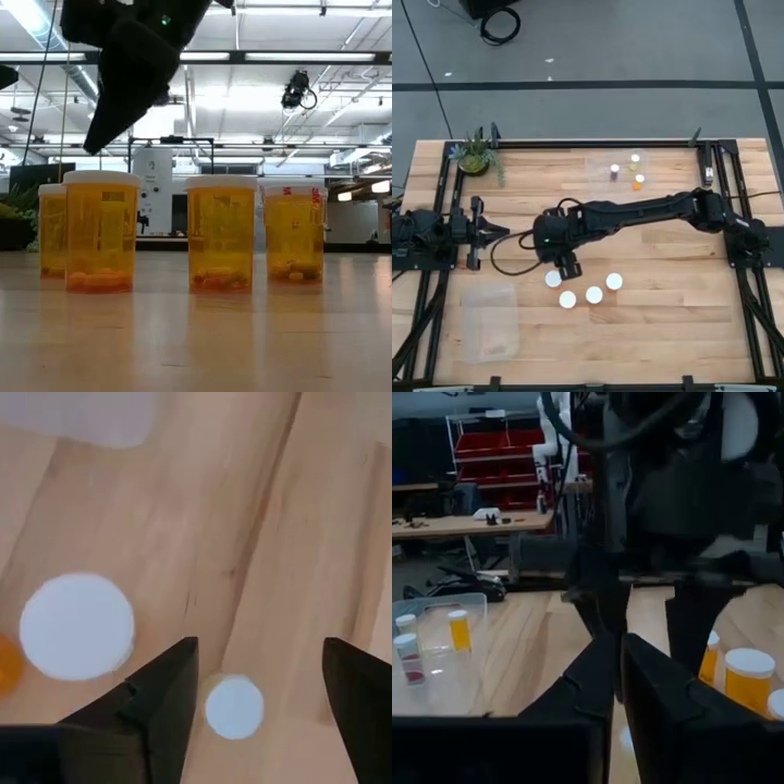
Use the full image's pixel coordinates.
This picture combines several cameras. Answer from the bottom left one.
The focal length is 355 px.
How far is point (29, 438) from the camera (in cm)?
21.5
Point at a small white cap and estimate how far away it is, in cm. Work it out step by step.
Location: (234, 707)
Endpoints: (231, 674), (231, 739)
Size in pixels = 739 - 674 = 65 px
Physical size ≈ 2.8 cm
Depth = focal length · physical size / size in pixels = 355 · 2.8 / 65 = 15.3 cm
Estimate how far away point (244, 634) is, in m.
0.220
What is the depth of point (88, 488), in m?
0.217
